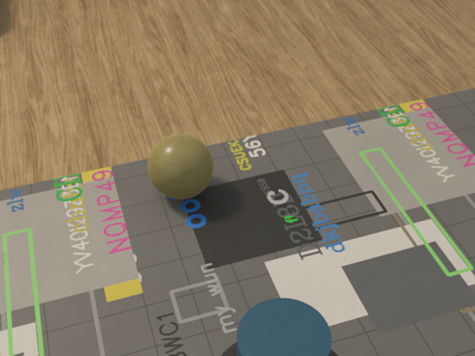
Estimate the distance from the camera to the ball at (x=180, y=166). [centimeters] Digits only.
38.9
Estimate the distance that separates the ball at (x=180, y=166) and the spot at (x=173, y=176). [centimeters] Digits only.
0.8
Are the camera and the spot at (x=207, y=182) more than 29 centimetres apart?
yes
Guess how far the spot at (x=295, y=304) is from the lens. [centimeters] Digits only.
20.8
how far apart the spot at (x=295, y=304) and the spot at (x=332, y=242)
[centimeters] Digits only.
18.4
